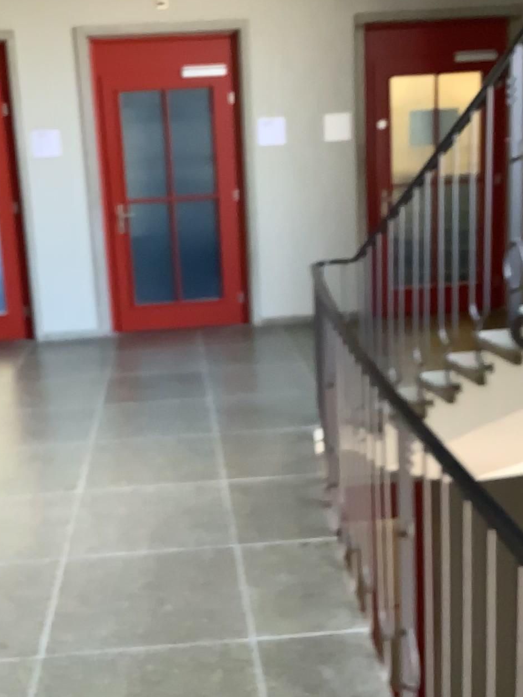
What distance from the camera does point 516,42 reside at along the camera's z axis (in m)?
3.01

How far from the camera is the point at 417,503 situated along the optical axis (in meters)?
2.27

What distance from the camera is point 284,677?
275 centimetres

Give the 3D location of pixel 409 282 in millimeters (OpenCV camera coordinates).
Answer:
(665, -296, 4077)

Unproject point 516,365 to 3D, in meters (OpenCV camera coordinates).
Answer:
(0.94, 0.06, 3.36)

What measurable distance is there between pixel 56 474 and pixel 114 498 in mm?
466

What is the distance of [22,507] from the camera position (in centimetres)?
400

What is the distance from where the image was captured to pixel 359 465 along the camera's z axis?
9.76 feet

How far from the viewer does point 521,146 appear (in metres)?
3.06

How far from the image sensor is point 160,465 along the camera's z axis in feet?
14.5

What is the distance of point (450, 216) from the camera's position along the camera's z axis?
3.61 metres

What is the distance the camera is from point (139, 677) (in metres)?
2.76

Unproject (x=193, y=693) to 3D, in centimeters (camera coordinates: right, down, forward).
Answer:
(-20, 102, 268)

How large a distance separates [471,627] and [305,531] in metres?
1.84
